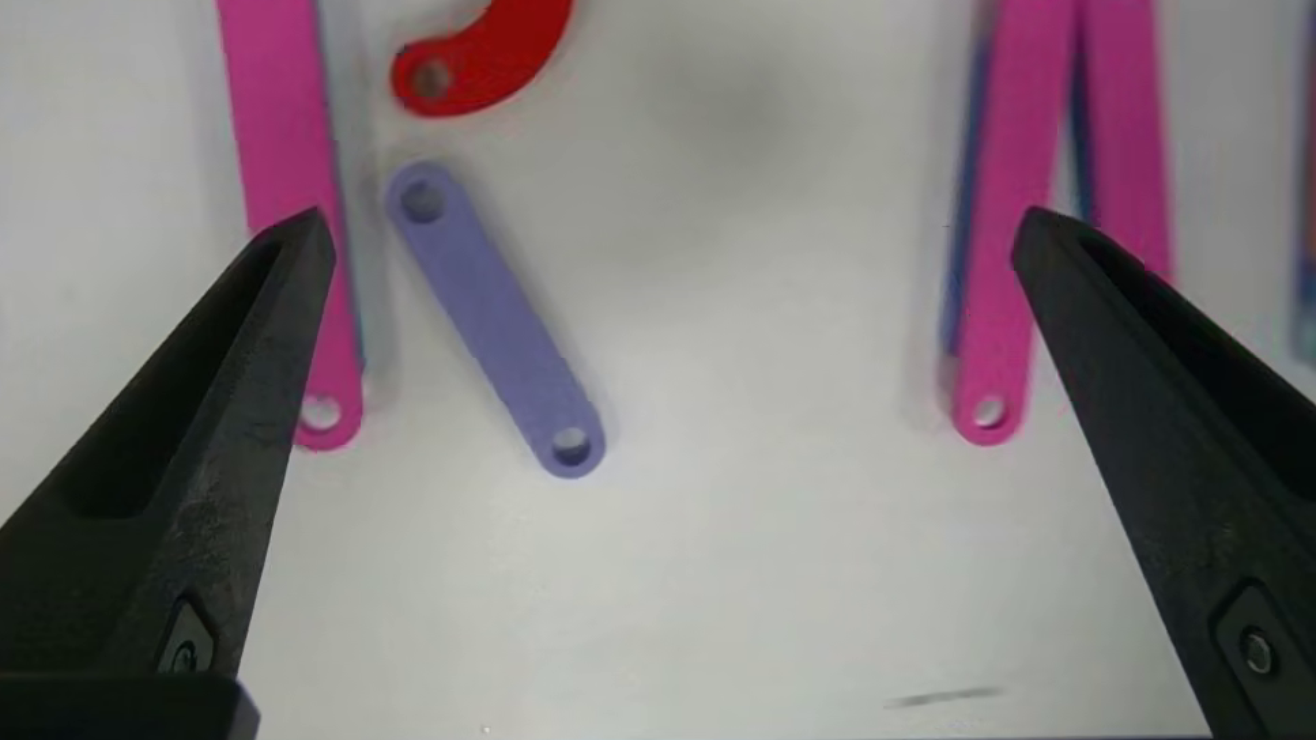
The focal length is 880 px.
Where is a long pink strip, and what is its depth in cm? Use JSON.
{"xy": [1120, 34], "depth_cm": 21.7}
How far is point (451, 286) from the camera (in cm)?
21.3
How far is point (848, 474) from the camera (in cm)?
24.0
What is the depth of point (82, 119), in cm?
20.0
